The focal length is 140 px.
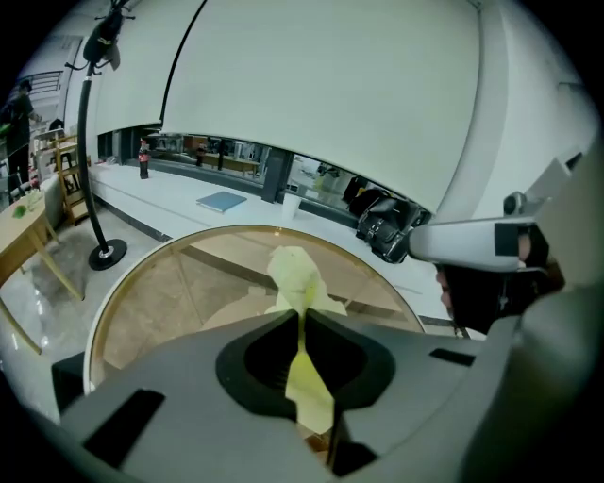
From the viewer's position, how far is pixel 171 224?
647 mm

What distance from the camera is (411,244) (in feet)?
0.28

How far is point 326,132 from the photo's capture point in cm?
52.7

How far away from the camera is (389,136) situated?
494mm

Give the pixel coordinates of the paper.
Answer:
[297,274]

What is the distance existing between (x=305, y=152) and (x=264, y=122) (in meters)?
0.24

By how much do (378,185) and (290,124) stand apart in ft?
1.65

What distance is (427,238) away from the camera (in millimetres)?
76

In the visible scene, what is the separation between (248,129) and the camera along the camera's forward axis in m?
0.55

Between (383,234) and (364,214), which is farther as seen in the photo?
(364,214)

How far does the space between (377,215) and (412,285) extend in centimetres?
36.6

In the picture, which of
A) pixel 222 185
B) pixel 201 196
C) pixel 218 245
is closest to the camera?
pixel 218 245

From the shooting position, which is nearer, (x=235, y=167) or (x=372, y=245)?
(x=372, y=245)

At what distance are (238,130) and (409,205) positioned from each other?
0.90 m

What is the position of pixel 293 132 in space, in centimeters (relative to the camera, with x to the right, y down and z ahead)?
(-3.7, -48.1, 54.2)

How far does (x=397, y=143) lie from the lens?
502 mm

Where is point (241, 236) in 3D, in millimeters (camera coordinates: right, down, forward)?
(-168, -13, 379)

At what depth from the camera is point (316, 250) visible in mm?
441
